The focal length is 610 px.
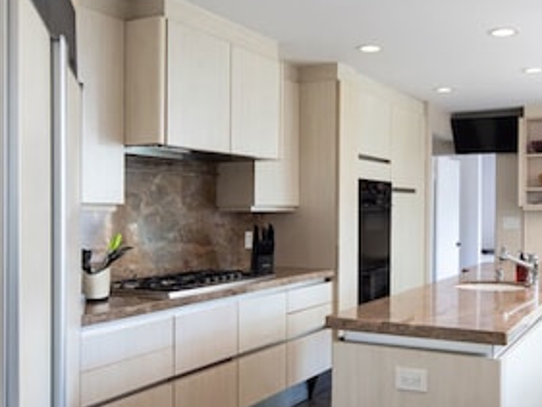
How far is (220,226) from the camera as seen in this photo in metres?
4.10

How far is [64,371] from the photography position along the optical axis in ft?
5.71

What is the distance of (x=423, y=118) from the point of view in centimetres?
564

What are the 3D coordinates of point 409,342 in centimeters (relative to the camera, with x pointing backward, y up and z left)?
(-204, -48, -48)

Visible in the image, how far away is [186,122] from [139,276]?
2.97 feet

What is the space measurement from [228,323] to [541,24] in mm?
2344

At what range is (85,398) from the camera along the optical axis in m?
2.46

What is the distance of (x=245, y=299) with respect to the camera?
335cm

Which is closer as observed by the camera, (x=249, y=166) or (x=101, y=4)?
(x=101, y=4)

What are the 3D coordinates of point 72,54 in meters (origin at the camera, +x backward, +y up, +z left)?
(-2.37, 0.53, 0.69)

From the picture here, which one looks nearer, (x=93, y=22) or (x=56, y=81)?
(x=56, y=81)

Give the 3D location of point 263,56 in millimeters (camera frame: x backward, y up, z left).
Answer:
(-3762, 875, 26)

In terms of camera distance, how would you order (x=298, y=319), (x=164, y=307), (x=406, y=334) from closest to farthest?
(x=406, y=334) → (x=164, y=307) → (x=298, y=319)

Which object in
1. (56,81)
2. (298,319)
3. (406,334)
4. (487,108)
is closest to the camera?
(56,81)

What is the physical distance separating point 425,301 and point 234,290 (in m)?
1.10

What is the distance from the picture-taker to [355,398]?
211 cm

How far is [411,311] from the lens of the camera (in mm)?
2265

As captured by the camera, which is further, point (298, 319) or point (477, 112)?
point (477, 112)

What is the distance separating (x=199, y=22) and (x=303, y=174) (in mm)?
1425

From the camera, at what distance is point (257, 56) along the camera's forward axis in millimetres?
3709

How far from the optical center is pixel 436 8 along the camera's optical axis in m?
3.09

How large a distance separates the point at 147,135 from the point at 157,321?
90cm

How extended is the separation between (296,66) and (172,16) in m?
1.45
